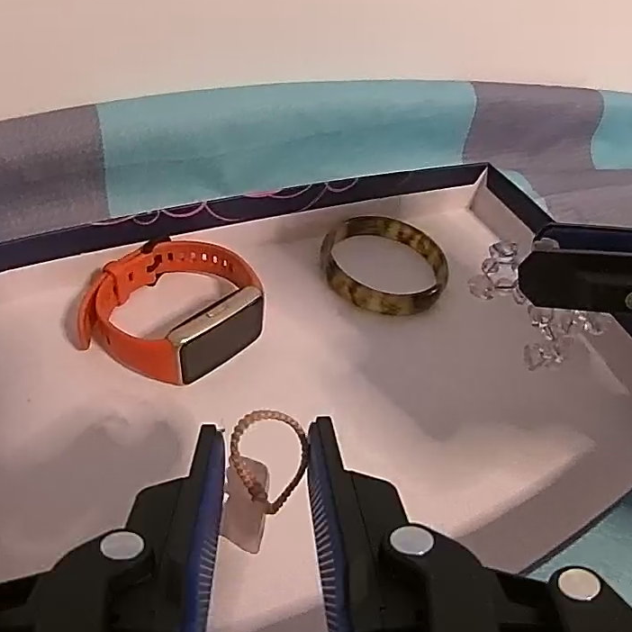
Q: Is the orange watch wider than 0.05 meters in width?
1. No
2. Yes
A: 2
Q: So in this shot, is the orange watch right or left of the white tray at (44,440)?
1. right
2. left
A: 1
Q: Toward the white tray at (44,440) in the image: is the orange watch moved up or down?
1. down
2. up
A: 1
